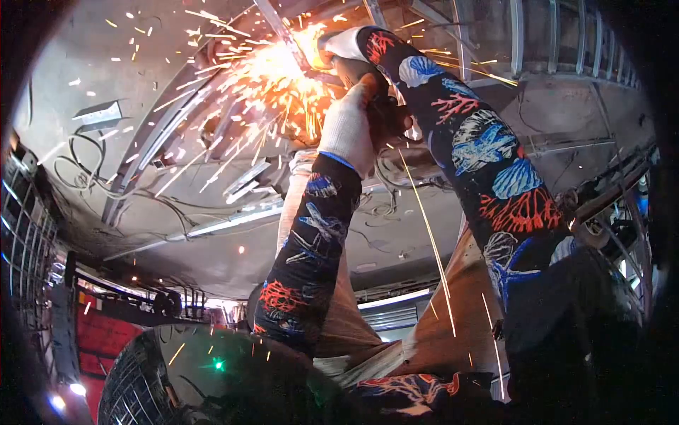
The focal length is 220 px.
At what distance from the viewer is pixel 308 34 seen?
0.361 m

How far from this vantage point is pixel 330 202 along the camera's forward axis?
0.248 m

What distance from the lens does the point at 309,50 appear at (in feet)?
1.246

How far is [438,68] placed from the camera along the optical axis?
18.2 cm
